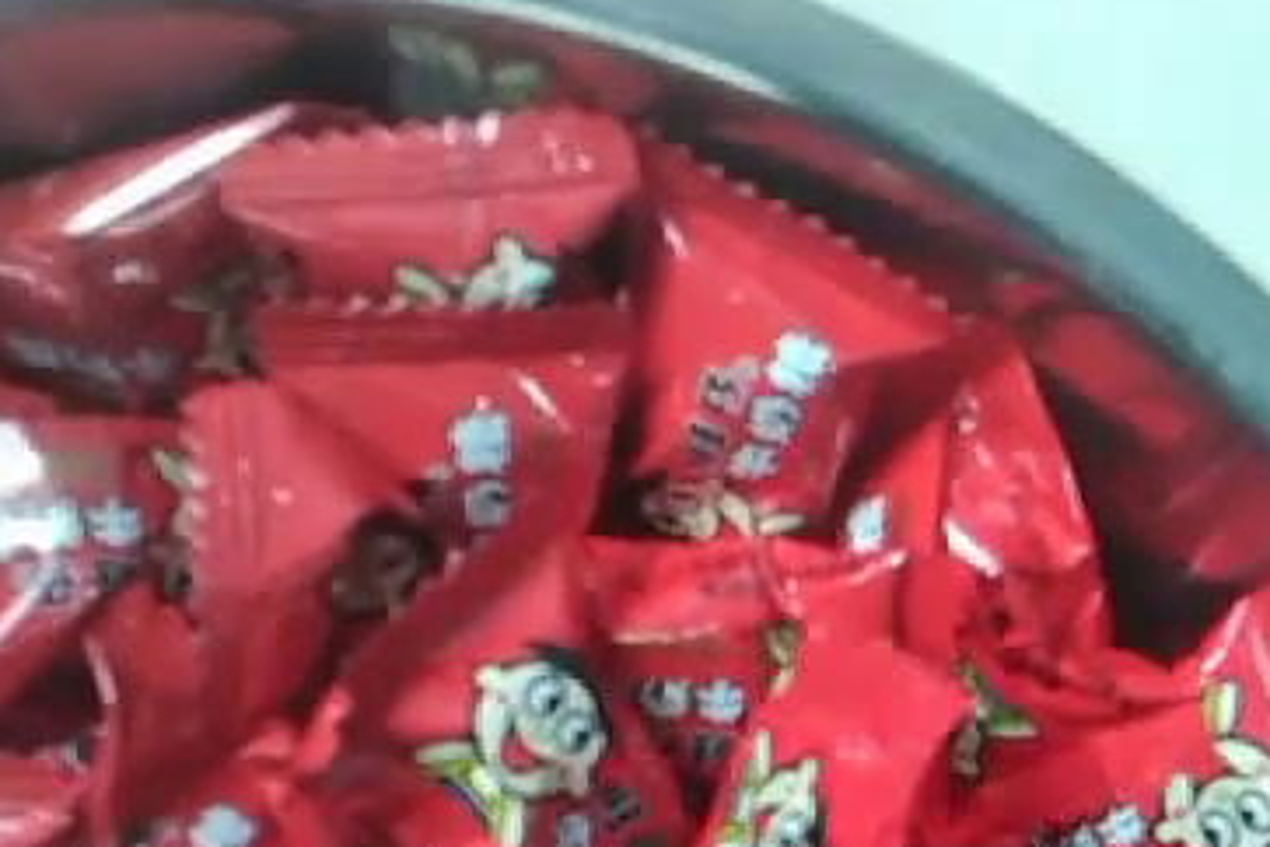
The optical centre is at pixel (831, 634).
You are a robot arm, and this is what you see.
- What is the camera-relative position of the red candy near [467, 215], in cm, with the axes x forward, y left, z up?
= (13.2, 2.8, 3.2)
